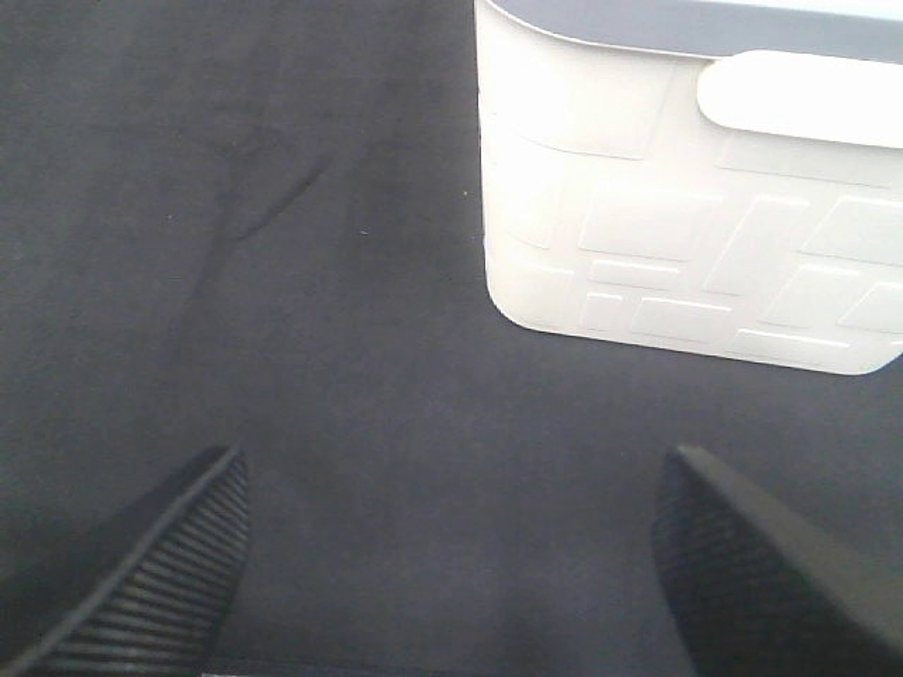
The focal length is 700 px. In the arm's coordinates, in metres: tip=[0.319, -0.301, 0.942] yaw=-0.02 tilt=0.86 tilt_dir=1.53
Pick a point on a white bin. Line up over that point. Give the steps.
White bin: pixel (693, 212)
Where the gripper would land: (430, 618)
Error right in the image ≈ 0.095 m
Error up in the image ≈ 0.130 m
Image right, in the arm's axes = (cos(yaw), sin(yaw)) = (cos(-0.02), sin(-0.02)) = (1.000, -0.020)
Image up, in the arm's axes = (-sin(yaw), cos(yaw)) = (0.020, 1.000)
Move = error right × image right + error up × image up = 0.095 × (1.000, -0.020) + 0.130 × (0.020, 1.000) = (0.098, 0.128) m
Target = tip + move = (0.319, -0.301) + (0.098, 0.128) = (0.417, -0.173) m
Distance to move = √(0.098² + 0.128²) = 0.161 m
Already lined up (within 0.02 m)? 0.161 ≥ 0.02, so no
